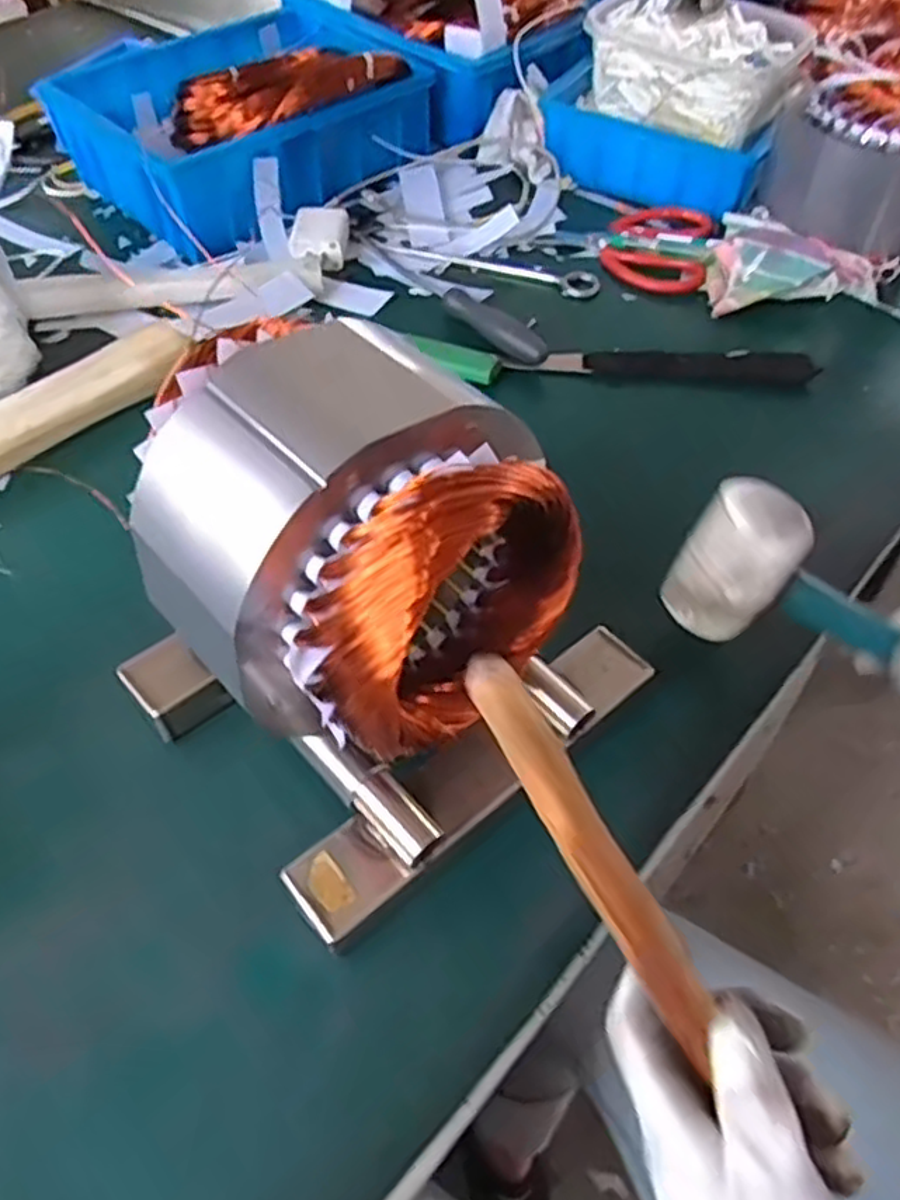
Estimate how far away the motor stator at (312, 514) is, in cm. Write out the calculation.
Opposite edges: (220, 363), (525, 668)
Actual size ~ 17.0 cm
Apparent size = sqrt((525 - 220)**2 + (668 - 363)**2) = 431 px
Focal length ~ 840 px
Depth = focal length * actual size / apparent size = 840 * 17.0 / 431 = 33.1 cm
